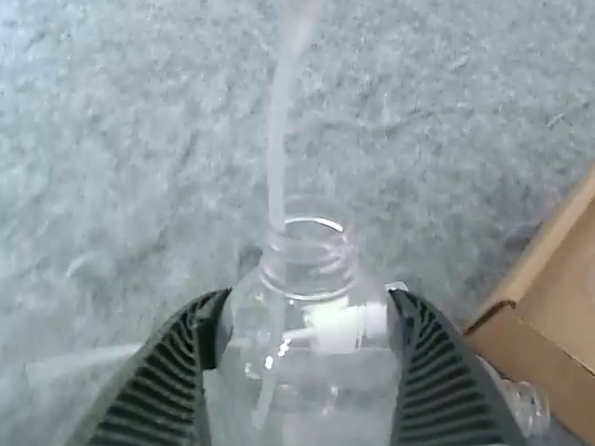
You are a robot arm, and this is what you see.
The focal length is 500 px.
Along the camera's viewing axis, the spot at (x=314, y=182) is 25.2cm out.
The spot at (x=466, y=273) appears at a camera distance of 23.2cm.
Depth comparison of the spot at (x=118, y=409) and the spot at (x=488, y=221): the farther is the spot at (x=488, y=221).
Comparing the spot at (x=88, y=326) and the spot at (x=149, y=393), the more distant object is the spot at (x=88, y=326).
Along the camera's viewing axis, the spot at (x=440, y=60) is 28.4cm out.
